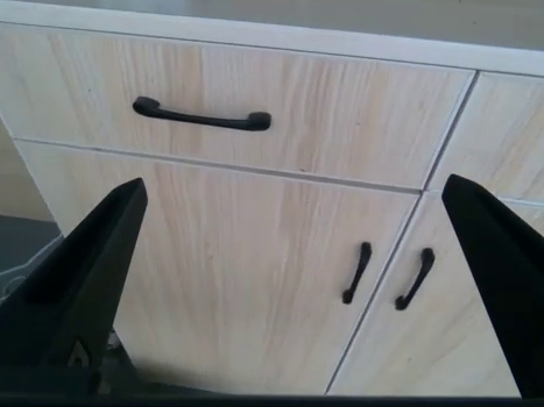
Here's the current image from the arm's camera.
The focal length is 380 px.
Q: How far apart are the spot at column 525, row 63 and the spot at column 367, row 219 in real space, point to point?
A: Looks like 23 cm.
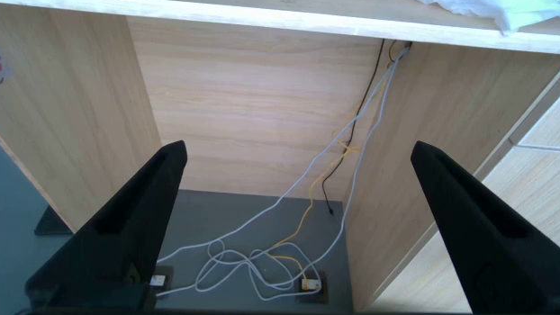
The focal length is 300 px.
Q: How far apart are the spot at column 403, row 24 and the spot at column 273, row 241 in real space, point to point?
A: Looks like 97 cm.
